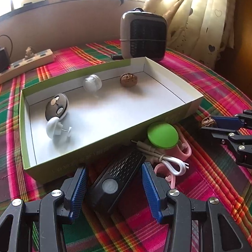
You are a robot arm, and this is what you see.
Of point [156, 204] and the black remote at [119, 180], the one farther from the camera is the black remote at [119, 180].
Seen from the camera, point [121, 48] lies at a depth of twenty-nine centimetres.
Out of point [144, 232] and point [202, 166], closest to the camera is point [144, 232].
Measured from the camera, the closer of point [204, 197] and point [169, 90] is point [204, 197].
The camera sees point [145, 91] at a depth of twenty-three centimetres.
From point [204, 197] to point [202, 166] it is four centimetres.
